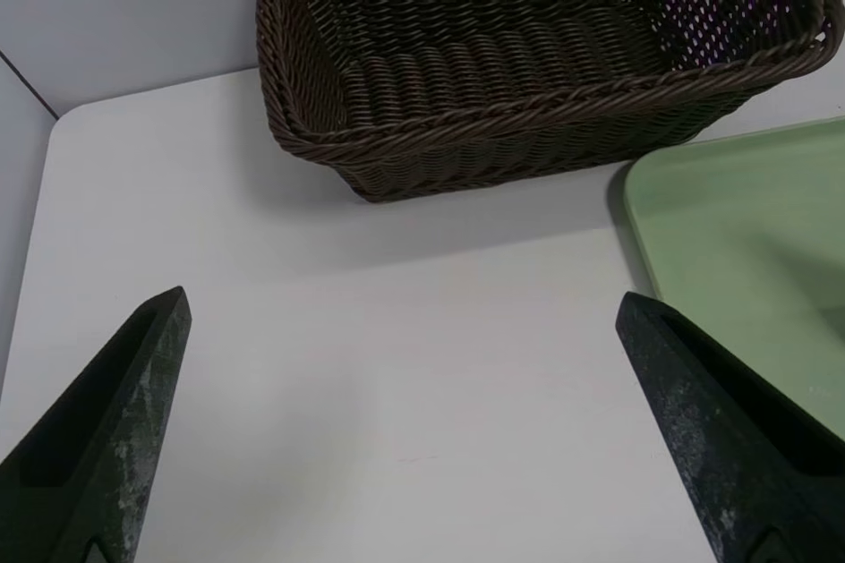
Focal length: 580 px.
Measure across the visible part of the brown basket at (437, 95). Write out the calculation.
Physical span: about 26.3 cm
Edge pixels: (265, 100), (745, 100)
Span in the image = 745 - 265 = 480 px
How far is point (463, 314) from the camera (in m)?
0.36
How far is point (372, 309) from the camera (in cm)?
37.2
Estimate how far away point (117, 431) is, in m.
0.08
